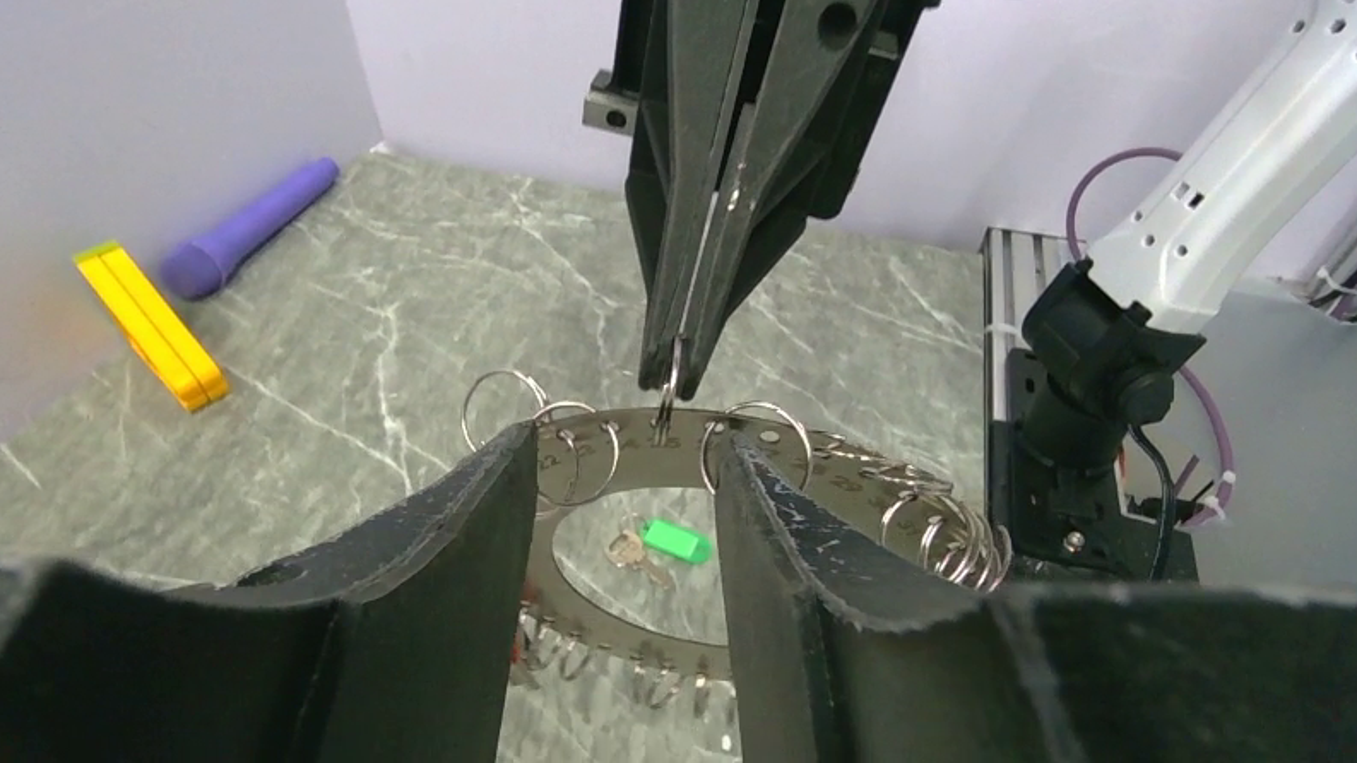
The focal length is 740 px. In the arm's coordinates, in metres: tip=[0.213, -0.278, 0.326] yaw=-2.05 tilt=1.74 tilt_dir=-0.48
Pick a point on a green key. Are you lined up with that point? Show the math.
Green key: pixel (669, 539)
Where the gripper would land, going straight down: below the picture
Offset right in the picture ≈ 0.006 m
Offset up in the picture ≈ 0.187 m
Picture right, in the arm's axes = (cos(yaw), sin(yaw)) = (cos(-2.05), sin(-2.05)) = (-0.461, -0.887)
Picture up, in the arm's axes = (-sin(yaw), cos(yaw)) = (0.887, -0.461)
Move = offset right × picture right + offset up × picture up = 0.006 × (-0.461, -0.887) + 0.187 × (0.887, -0.461) = (0.163, -0.092) m
Target = tip + move = (0.213, -0.278) + (0.163, -0.092) = (0.376, -0.370) m
Length of the move = √(0.163² + (-0.092)²) = 0.187 m
Lined up (within 0.02 m)? 0.187 ≥ 0.02, so no
